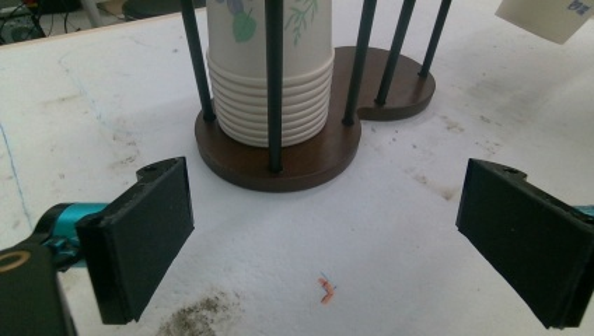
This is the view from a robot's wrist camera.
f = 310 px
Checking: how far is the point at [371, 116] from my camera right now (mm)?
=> 222
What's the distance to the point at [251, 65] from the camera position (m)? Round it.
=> 0.15
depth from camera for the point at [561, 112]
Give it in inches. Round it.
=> 10
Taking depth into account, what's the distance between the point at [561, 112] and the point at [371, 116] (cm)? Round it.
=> 16
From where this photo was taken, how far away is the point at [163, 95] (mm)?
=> 238
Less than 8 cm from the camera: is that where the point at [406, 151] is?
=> No.
